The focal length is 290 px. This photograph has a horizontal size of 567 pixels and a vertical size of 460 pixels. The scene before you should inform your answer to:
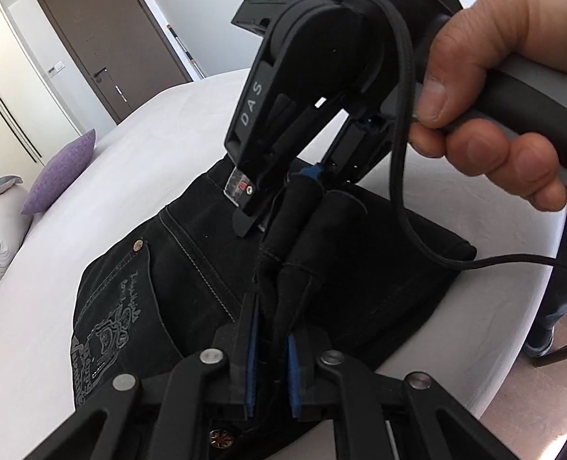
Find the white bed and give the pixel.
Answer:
(11, 370)

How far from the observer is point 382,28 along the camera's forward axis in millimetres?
82

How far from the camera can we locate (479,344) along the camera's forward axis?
0.12 metres

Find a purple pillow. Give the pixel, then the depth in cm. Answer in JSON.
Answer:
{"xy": [61, 173], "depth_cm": 84.4}

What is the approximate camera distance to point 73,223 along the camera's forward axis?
0.54m

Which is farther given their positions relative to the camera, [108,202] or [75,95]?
[75,95]

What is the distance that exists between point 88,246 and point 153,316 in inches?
12.66

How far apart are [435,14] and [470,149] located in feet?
0.18

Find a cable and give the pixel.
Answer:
(507, 258)

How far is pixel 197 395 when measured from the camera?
0.218 feet

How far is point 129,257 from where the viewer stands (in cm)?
22.6

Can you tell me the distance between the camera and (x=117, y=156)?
0.72 meters

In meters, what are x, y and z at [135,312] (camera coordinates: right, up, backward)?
(-0.107, -0.061, -0.186)

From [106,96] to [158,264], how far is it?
2.81m

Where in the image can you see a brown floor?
(553,393)

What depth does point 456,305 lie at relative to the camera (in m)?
0.14

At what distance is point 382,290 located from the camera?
0.485 feet

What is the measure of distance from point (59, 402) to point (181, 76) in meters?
3.00

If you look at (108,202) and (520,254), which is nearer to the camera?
(520,254)

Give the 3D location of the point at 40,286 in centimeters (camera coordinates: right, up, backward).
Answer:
(-46.6, -11.1, -40.7)

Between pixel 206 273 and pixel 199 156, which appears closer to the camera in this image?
pixel 206 273
